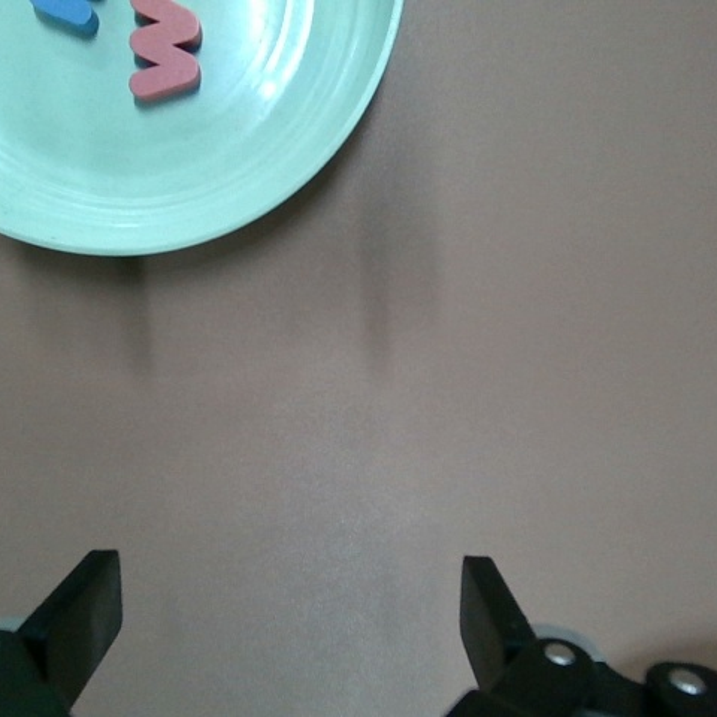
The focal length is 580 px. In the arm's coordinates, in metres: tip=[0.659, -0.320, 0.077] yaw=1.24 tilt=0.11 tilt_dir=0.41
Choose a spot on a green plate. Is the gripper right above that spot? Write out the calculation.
Green plate: at (6, 112)
Spot straight below the gripper: (290, 479)
Gap right in the image ≈ -0.098 m
Gap up in the image ≈ 0.146 m
Image right, in the arm's axes = (cos(yaw), sin(yaw)) = (cos(1.24), sin(1.24)) = (0.325, 0.946)
Image up, in the arm's axes = (-sin(yaw), cos(yaw)) = (-0.946, 0.325)
Move = gap right × image right + gap up × image up = -0.098 × (0.325, 0.946) + 0.146 × (-0.946, 0.325) = (-0.170, -0.045) m
New position = tip + move = (0.659, -0.320) + (-0.170, -0.045) = (0.489, -0.365) m
Distance to move = √((-0.170)² + (-0.045)²) = 0.176 m
Lined up (within 0.02 m)? 0.176 ≥ 0.02, so no
